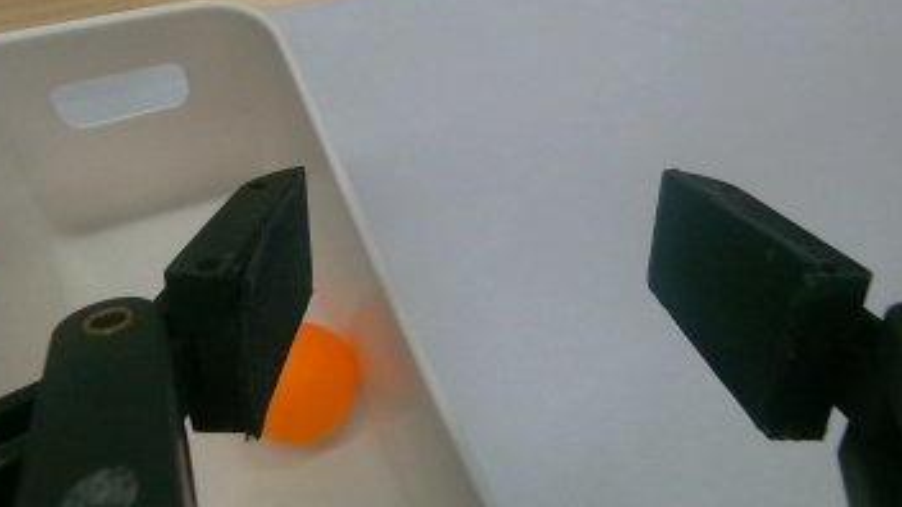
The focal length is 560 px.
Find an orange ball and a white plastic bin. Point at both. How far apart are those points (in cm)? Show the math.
Orange ball: at (319, 382), depth ≈ 19.8 cm
White plastic bin: at (57, 206), depth ≈ 20.7 cm
Offset in the image plane ≈ 11.8 cm
Depth offset = 20.7 - 19.8 = 0.9 cm
Distance = √(offset in the image plane² + depth offset²) = √(11.8² + 0.9²) = 11.8 cm
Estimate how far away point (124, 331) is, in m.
0.067
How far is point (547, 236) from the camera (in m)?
0.273
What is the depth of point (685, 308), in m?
0.096
